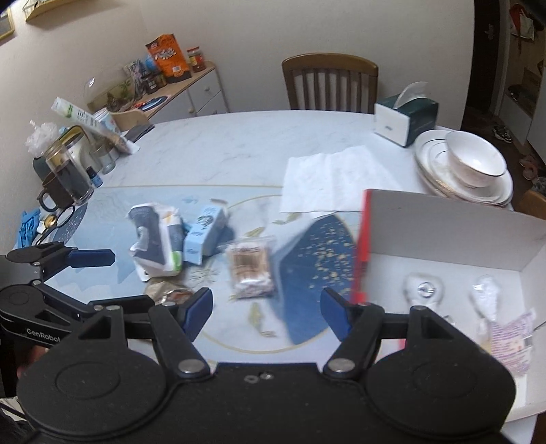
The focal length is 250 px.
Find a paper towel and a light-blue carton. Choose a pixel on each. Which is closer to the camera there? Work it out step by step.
Paper towel: at (328, 178), depth ≈ 40.4 cm
Light-blue carton: at (205, 236), depth ≈ 33.5 cm
Depths: 33.5 < 40.4
Answer: light-blue carton
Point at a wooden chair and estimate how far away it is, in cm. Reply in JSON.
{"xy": [329, 82], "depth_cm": 99.7}
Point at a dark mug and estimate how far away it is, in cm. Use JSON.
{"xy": [61, 191], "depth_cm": 50.0}
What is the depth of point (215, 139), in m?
0.564
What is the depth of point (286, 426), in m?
0.039
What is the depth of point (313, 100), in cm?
110.1
